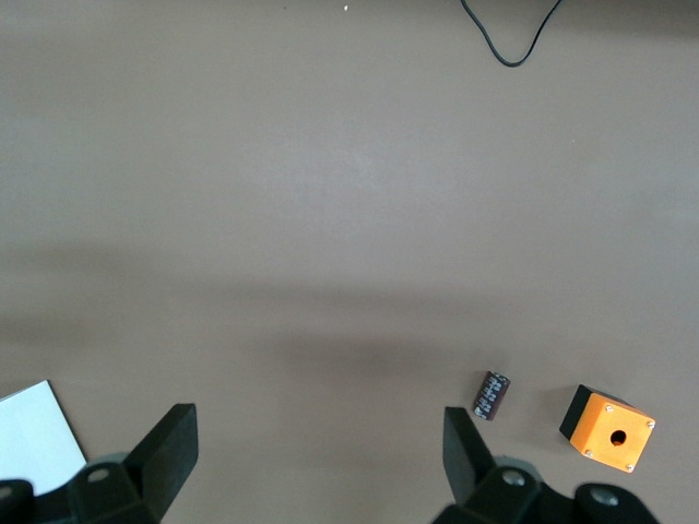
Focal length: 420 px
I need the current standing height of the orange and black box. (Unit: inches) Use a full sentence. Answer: The orange and black box stands 2.4 inches high.
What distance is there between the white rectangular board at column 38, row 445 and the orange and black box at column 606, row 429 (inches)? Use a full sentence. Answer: A straight line from the white rectangular board at column 38, row 445 to the orange and black box at column 606, row 429 would be 29.4 inches long.
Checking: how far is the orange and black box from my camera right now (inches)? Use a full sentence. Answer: The depth of the orange and black box is 21.4 inches.
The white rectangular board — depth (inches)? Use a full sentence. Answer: The white rectangular board has a depth from the camera of 21.8 inches.
